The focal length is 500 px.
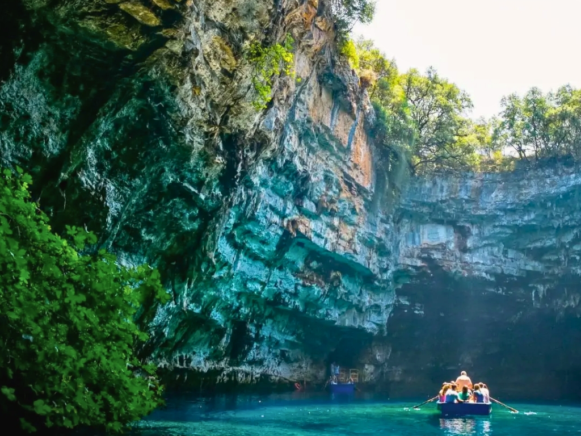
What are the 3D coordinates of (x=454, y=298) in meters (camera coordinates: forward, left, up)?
(33.01, -11.14, -5.44)

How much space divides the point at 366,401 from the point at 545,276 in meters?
13.8

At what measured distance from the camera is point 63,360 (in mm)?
6124

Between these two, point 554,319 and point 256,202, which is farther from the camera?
point 554,319

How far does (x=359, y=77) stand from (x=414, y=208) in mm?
8980

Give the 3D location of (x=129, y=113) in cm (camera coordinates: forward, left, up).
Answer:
(1310, 410, 268)

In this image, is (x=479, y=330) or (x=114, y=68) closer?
(x=114, y=68)

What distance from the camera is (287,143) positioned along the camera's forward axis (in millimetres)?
20926

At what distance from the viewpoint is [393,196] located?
30.0m

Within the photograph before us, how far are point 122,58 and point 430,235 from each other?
23.2 meters

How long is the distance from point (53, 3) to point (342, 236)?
18.3 metres

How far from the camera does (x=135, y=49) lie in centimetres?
1219

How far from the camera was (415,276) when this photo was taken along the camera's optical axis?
103 ft

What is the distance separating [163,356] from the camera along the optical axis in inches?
785

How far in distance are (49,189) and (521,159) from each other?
2817 cm

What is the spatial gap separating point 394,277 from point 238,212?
588 inches

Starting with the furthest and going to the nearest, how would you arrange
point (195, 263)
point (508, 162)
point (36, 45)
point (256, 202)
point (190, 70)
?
point (508, 162) > point (256, 202) > point (195, 263) > point (190, 70) > point (36, 45)

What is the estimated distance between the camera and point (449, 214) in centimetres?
3083

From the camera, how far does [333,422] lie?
56.0ft

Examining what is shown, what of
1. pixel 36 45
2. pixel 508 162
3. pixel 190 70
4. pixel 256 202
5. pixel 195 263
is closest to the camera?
pixel 36 45

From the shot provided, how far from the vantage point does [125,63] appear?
12419 millimetres

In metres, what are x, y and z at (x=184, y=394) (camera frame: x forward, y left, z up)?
(21.65, 4.51, -7.55)

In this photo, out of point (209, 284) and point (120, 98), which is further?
point (209, 284)
